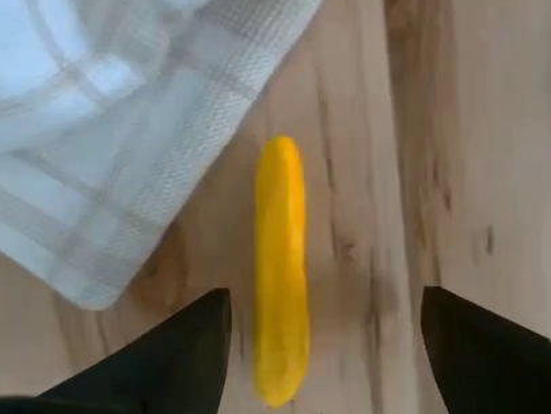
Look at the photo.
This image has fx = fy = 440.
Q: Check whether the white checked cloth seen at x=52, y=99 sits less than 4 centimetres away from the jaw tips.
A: nope
